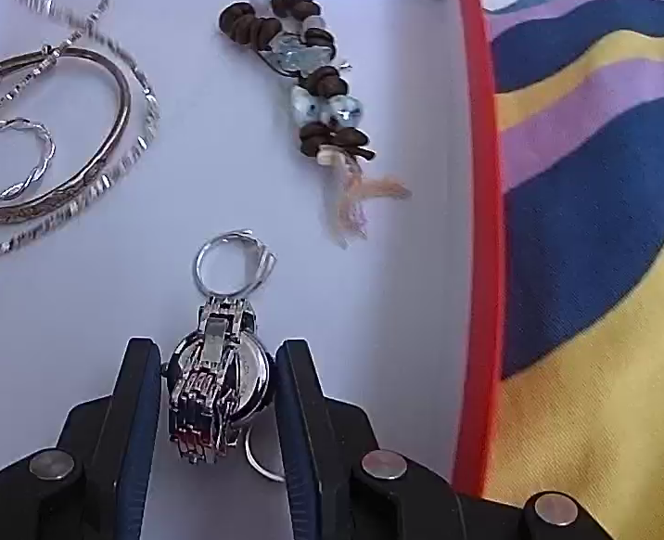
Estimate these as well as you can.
- Estimate the true distance between the surface at (75, 13) and the surface at (31, 197). (Unit: cm) Return JSON.
- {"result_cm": 8.9}
- is the surface at (271, 366) more distant from the lens than the surface at (31, 197)
Return JSON.
- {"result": false}
- Estimate the distance from the camera to the surface at (627, 189). (Unit: cm) Return JSON.
- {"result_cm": 14.0}
- Which is farther from the spot the photo was taken from, the surface at (79, 243) or the surface at (75, 13)? Return JSON.
- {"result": "surface at (75, 13)"}
